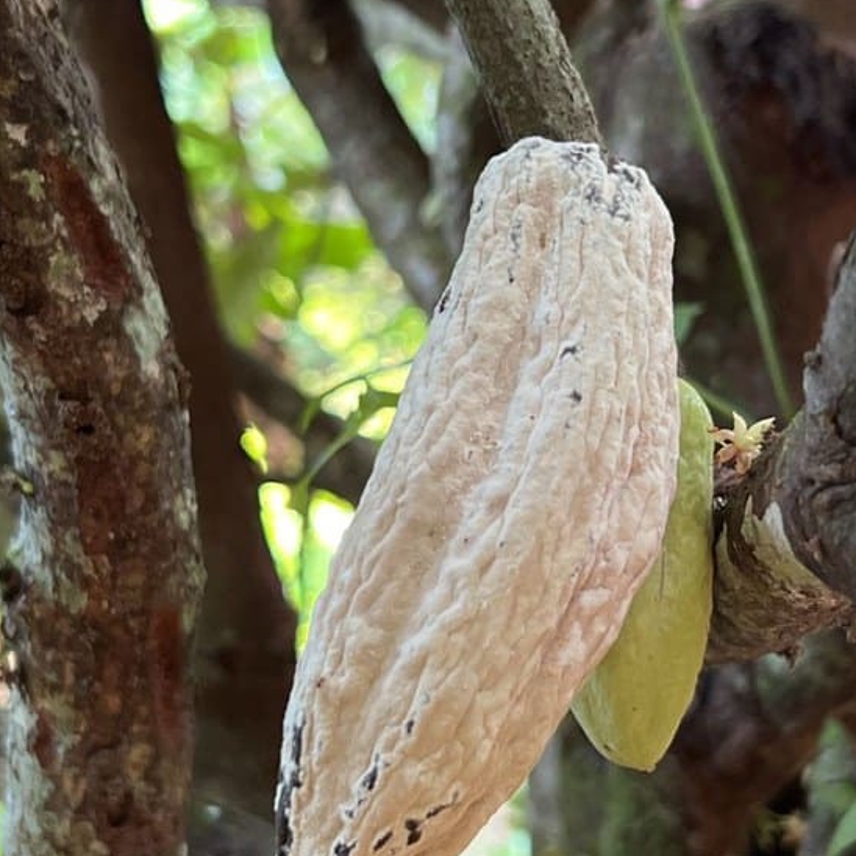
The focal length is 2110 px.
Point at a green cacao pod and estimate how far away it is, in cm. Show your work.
Location: (659, 619)
Endpoints: (625, 766), (706, 406)
Size in the image = √((706 - 625)² + (766 - 406)²) = 369 px
True size ≈ 9.1 cm
Depth = focal length · true size / size in the image = 2110 · 9.1 / 369 = 52.0 cm
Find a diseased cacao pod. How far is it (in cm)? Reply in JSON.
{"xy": [489, 533], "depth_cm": 47.6}
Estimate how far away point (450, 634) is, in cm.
47.2
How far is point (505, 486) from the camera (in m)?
0.479
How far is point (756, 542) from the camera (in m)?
0.522
